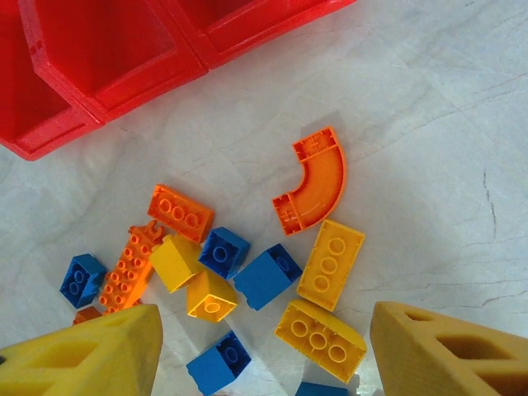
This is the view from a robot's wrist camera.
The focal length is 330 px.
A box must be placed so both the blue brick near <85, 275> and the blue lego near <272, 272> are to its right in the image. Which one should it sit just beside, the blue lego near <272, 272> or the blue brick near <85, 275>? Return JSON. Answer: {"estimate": "the blue brick"}
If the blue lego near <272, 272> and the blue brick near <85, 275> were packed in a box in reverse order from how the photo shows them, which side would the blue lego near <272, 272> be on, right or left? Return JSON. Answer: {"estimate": "left"}
